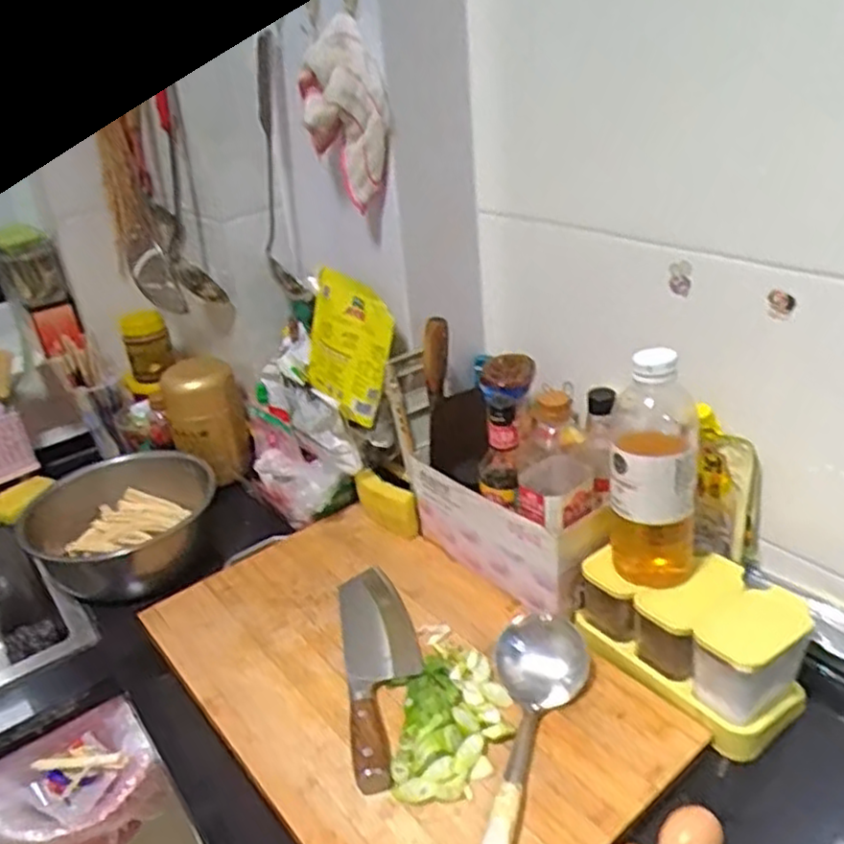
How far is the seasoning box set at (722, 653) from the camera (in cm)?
74.4
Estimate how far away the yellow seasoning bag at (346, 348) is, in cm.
98.2
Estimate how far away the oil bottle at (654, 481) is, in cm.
72.6
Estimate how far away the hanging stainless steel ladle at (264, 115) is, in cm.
100.5
